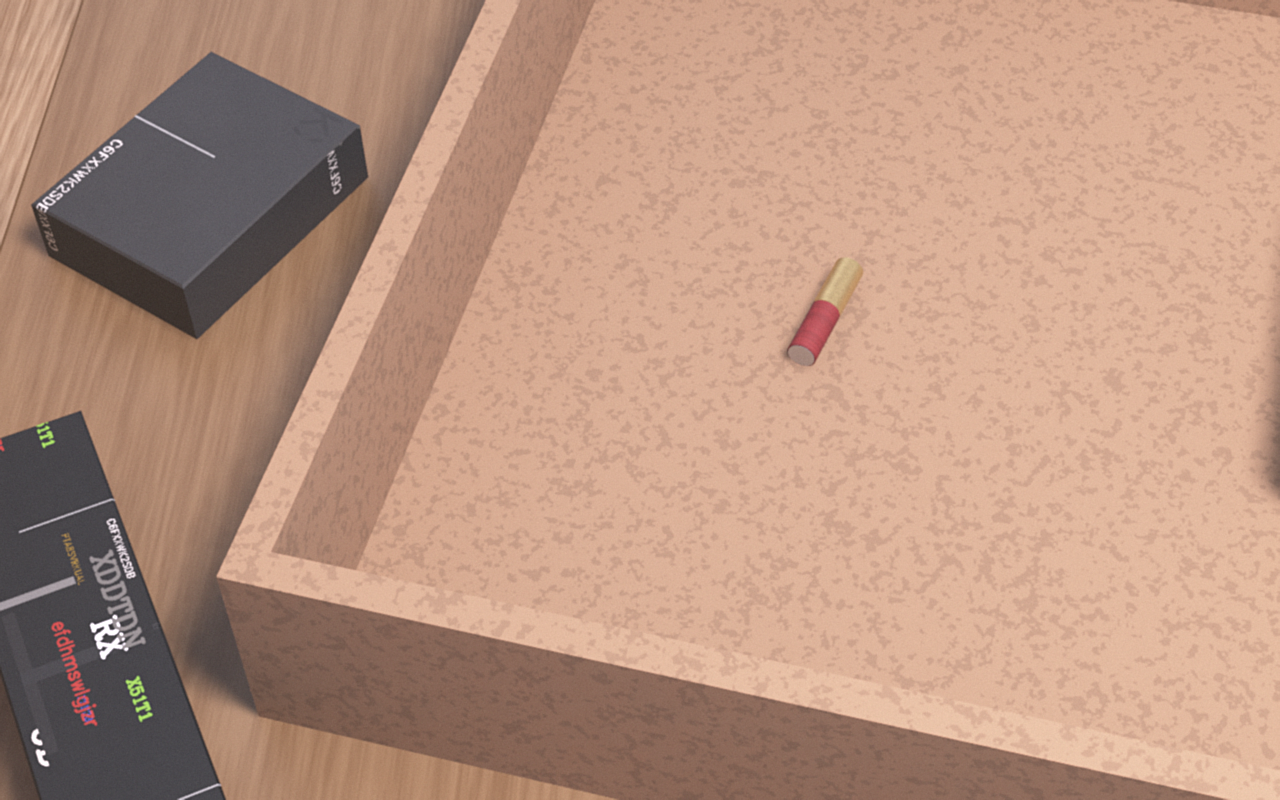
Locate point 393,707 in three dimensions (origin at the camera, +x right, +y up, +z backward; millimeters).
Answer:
(-71, -89, -628)

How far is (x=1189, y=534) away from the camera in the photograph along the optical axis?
27.05 inches

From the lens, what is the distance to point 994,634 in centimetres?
66.5

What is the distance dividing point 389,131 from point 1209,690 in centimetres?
36.3

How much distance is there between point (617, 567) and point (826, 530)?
6.8 centimetres

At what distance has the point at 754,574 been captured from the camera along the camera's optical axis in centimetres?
68.1

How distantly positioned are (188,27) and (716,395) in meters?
0.279

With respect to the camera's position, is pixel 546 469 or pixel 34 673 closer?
pixel 34 673

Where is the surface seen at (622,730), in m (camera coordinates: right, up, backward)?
(-0.005, -0.092, -0.603)

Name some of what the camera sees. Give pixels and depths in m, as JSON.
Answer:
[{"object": "box", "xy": [202, 193], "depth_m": 0.755}]

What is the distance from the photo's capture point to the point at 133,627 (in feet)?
2.066

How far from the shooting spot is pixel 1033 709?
648 mm

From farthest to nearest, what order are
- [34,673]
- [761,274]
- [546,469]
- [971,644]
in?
[761,274] > [546,469] > [971,644] > [34,673]

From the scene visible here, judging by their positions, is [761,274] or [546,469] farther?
[761,274]

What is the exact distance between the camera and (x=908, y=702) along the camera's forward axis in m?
0.568

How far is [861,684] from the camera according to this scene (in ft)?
1.874

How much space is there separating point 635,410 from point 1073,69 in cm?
23.3

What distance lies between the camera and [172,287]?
73.2cm
